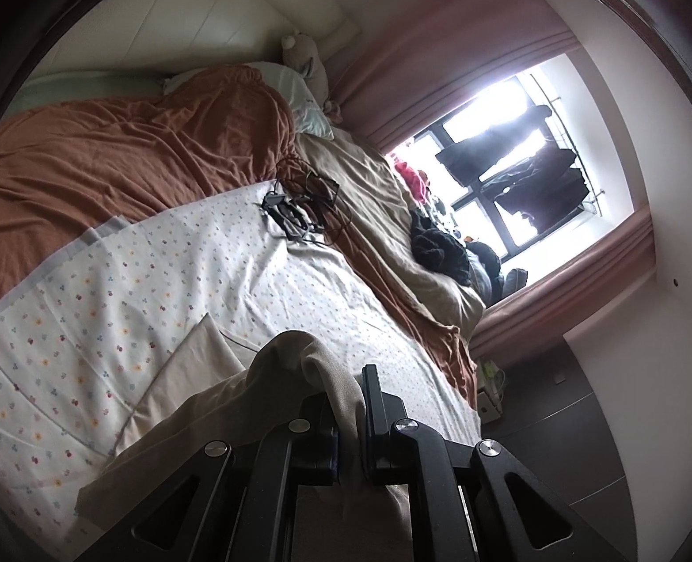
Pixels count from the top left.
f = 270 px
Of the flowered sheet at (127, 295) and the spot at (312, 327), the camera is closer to the flowered sheet at (127, 295).
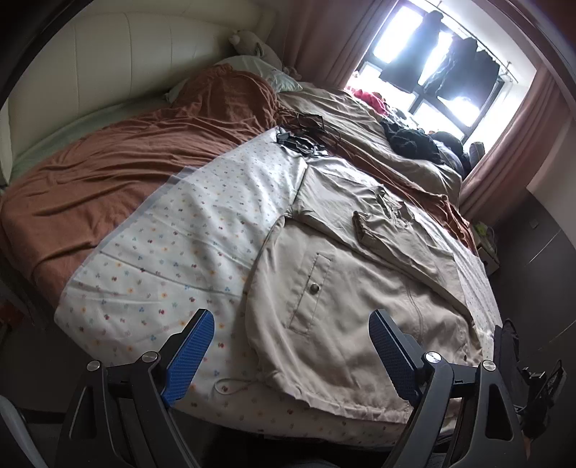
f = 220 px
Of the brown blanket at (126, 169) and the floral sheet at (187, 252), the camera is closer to the floral sheet.
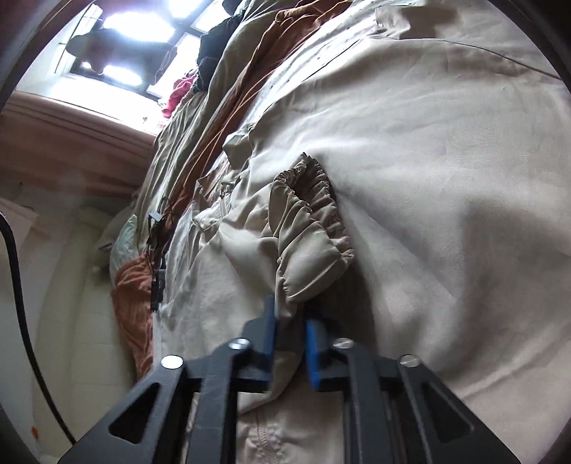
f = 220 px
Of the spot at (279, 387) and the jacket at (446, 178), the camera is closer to the jacket at (446, 178).
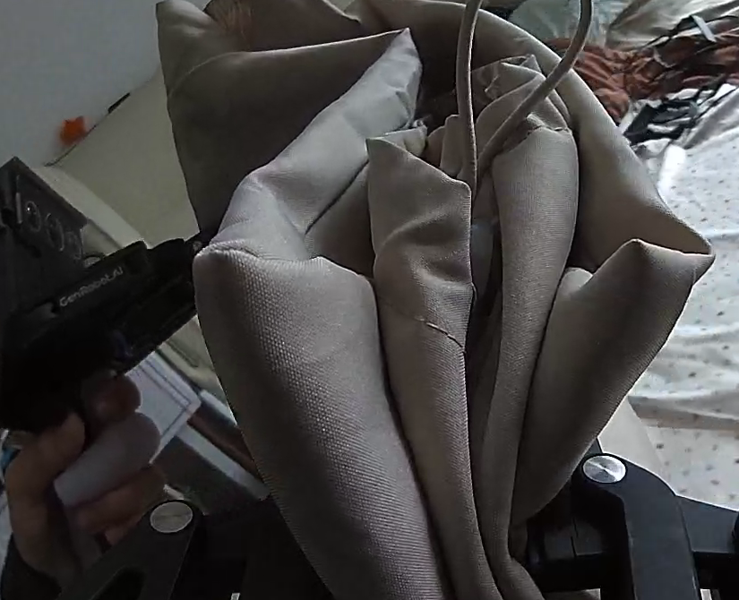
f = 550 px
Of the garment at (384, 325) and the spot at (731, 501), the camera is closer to the garment at (384, 325).
